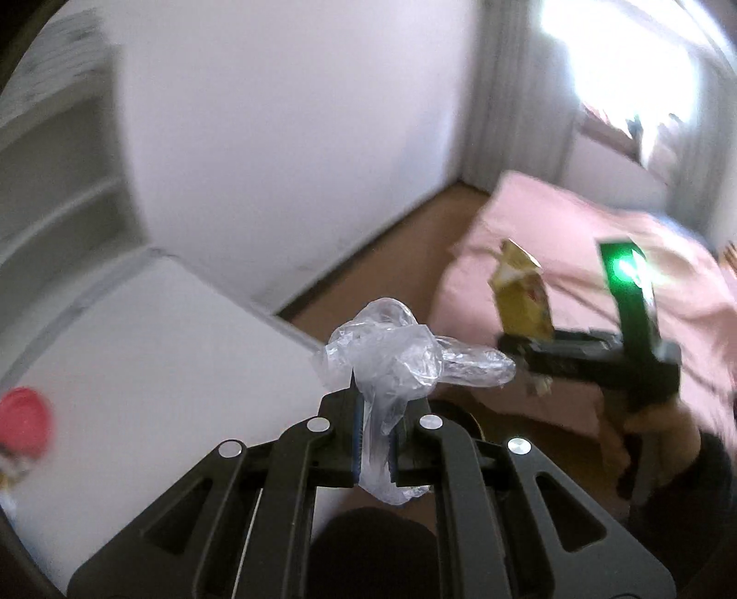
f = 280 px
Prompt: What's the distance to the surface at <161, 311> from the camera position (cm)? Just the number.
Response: 25.1

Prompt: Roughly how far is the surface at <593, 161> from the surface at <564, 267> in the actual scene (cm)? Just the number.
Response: 197.7

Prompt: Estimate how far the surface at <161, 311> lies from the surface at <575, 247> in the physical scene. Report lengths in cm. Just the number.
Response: 138.9

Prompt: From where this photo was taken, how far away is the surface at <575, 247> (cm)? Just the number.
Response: 99.6

